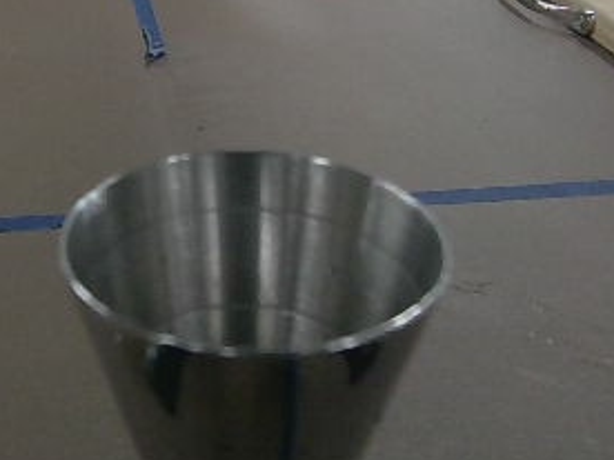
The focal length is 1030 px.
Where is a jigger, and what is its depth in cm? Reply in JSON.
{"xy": [254, 287], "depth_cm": 15.0}
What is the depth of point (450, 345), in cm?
30.2
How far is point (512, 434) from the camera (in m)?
0.268
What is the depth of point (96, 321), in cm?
12.0
